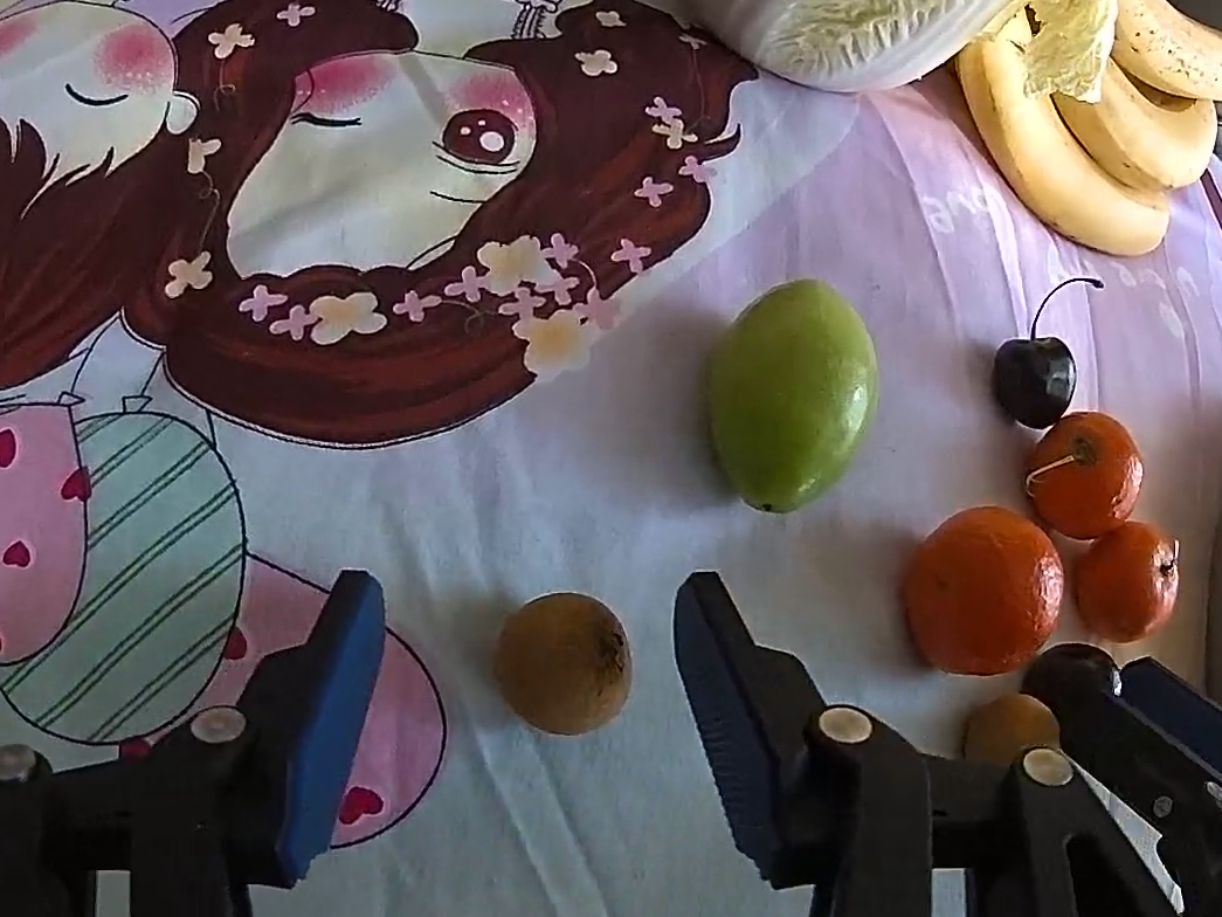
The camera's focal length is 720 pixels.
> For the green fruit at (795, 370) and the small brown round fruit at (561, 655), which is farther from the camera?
The green fruit
